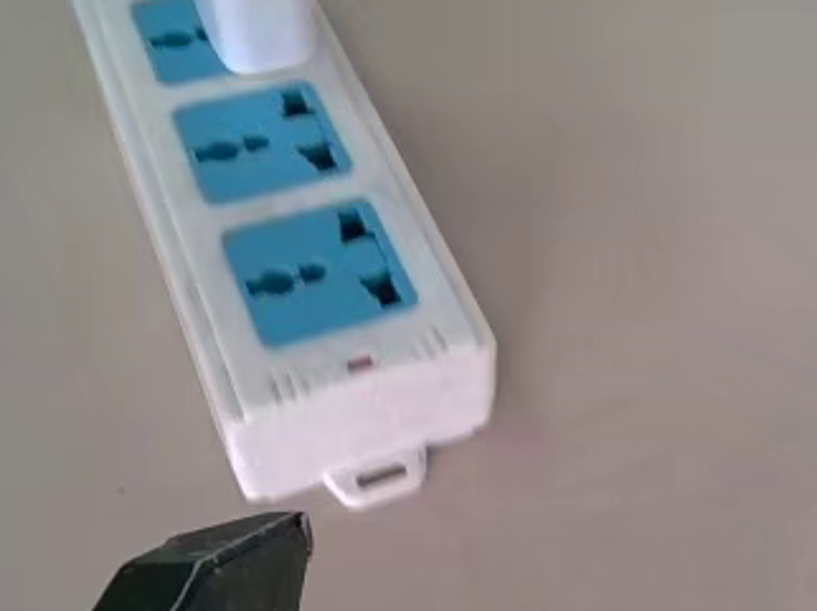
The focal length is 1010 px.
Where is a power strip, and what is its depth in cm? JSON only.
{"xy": [338, 338], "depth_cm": 20.4}
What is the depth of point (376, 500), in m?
0.229
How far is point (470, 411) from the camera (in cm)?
22.2
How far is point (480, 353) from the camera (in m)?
0.210
